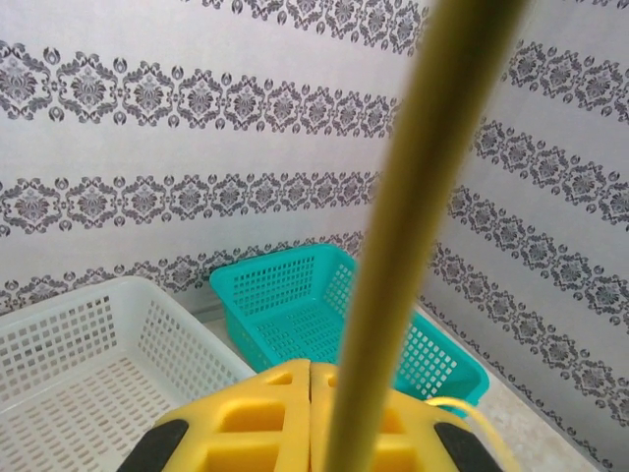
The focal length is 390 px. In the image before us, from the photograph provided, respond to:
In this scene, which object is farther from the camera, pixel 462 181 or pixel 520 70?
pixel 462 181

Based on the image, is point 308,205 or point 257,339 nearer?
point 257,339

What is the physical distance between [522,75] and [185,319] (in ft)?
2.204

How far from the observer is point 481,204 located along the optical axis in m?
0.752

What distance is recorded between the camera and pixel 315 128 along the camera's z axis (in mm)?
583

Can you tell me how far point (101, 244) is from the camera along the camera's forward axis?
19.47 inches

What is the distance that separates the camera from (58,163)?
1.364 feet

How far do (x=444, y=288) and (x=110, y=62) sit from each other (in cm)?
73.1

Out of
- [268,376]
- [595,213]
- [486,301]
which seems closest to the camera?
[268,376]

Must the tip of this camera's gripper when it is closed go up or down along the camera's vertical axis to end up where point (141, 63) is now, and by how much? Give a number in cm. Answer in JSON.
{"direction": "up", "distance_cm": 22.1}

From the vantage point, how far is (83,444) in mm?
417

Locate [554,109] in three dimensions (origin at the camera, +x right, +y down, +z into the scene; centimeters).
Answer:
(40.6, -21.3, 62.9)

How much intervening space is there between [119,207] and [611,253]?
71.6 centimetres

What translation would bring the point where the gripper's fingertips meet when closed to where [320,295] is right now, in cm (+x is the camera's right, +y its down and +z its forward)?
(2.3, 7.0, 62.8)

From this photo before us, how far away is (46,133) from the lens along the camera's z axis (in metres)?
0.394

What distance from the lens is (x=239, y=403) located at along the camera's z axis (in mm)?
71

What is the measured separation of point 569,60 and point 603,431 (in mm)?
599

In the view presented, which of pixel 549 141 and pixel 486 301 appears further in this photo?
pixel 486 301

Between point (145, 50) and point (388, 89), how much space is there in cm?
37.2

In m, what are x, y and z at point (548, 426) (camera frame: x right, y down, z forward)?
(0.388, 0.301, 0.615)

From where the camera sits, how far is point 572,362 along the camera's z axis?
0.650 meters

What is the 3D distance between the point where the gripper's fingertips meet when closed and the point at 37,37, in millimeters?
418

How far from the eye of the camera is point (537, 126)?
0.654m

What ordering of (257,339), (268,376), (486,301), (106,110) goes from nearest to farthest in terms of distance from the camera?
(268,376)
(106,110)
(257,339)
(486,301)

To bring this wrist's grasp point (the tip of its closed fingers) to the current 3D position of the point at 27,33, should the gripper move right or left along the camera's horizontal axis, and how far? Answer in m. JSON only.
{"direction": "left", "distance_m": 0.253}

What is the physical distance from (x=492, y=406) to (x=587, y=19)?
24.32 inches

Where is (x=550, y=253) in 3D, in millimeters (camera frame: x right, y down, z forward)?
(419, 24, 661)
